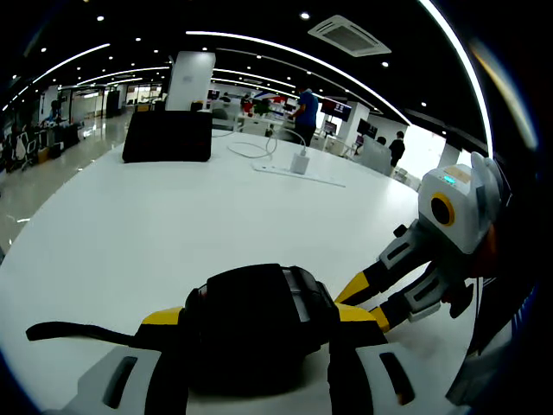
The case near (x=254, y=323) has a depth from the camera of 0.062 m.
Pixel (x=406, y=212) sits 0.554 m from the camera.
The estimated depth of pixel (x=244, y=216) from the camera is 0.265 m.
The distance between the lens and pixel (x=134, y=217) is 0.199 m.
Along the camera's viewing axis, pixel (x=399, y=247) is 0.147 m out.
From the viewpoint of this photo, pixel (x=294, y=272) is 0.082 m away.
